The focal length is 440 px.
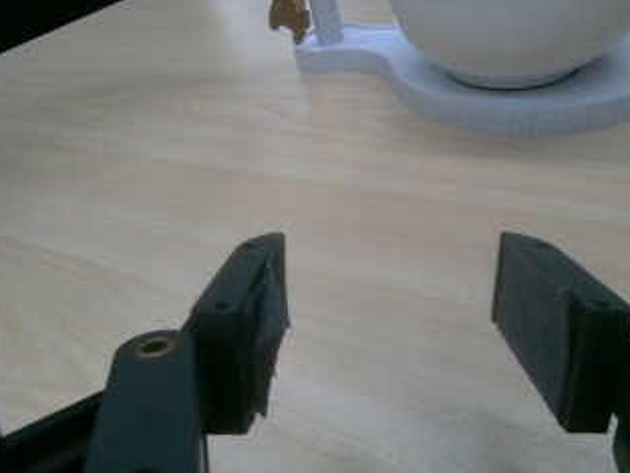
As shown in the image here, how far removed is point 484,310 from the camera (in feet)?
0.484

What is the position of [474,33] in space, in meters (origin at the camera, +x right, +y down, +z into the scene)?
(0.074, -0.095, 0.197)

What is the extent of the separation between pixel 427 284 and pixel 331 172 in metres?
0.089

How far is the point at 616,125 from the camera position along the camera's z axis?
0.649 ft

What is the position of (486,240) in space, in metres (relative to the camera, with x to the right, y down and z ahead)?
(0.068, 0.002, 0.169)

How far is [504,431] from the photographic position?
11.9cm

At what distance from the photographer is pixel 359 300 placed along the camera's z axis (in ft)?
0.538

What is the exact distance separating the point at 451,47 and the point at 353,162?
0.243 ft

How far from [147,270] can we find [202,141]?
107 millimetres

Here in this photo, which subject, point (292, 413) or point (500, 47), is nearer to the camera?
point (292, 413)

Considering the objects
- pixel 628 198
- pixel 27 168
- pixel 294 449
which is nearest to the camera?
pixel 294 449

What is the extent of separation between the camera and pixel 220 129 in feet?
0.942

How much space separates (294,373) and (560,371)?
0.095m

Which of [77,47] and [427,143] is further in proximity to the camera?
[77,47]

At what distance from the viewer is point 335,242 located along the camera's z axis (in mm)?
189

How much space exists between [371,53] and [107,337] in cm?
23.0

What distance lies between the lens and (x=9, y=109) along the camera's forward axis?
16.11 inches

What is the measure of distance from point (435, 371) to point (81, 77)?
43.6 cm

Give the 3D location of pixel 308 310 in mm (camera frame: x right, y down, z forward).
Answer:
(-2, 28, 166)

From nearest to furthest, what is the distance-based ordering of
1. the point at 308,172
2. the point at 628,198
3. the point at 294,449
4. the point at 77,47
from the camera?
the point at 294,449 → the point at 628,198 → the point at 308,172 → the point at 77,47

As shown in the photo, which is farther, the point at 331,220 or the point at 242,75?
the point at 242,75

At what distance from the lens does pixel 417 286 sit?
0.162m

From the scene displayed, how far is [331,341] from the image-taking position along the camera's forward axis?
0.154 meters
